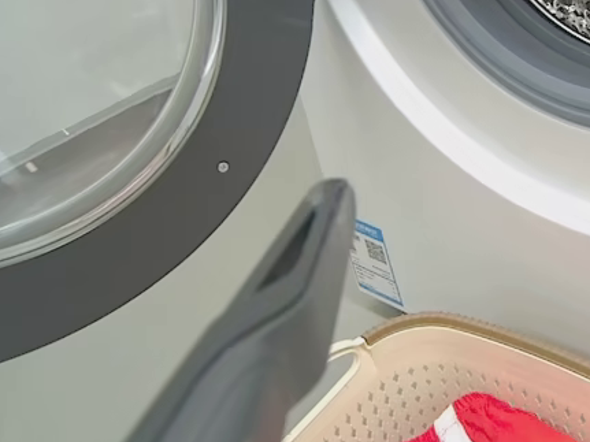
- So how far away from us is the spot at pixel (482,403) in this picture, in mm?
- 464 millimetres
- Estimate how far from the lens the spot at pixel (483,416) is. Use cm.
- 45.2 centimetres
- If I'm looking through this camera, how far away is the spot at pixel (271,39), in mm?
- 426 millimetres
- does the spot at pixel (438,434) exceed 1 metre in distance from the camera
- nope
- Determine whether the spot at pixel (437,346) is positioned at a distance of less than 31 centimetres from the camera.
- nope
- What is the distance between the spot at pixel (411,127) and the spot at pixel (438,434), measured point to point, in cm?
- 21.4 centimetres
